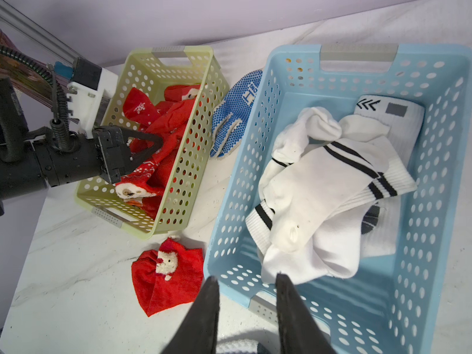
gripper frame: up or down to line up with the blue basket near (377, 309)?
down
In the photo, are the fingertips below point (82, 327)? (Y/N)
N.
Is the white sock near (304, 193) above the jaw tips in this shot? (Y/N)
Y.
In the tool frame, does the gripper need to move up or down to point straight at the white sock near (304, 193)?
down
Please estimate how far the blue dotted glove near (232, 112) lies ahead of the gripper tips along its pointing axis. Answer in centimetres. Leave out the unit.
30.6
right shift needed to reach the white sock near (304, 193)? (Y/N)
Y.
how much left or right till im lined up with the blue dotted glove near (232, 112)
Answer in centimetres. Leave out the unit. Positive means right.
-2.7
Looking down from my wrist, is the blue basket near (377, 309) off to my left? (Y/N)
N.
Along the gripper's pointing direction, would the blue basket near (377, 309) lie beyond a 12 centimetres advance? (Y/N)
N.
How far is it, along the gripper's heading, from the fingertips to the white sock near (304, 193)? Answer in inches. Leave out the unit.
5.0
